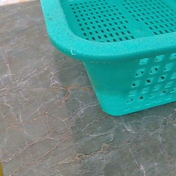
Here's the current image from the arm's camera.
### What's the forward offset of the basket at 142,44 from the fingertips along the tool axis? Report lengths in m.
roughly 0.032 meters

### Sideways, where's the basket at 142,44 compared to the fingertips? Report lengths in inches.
right 0.8 inches

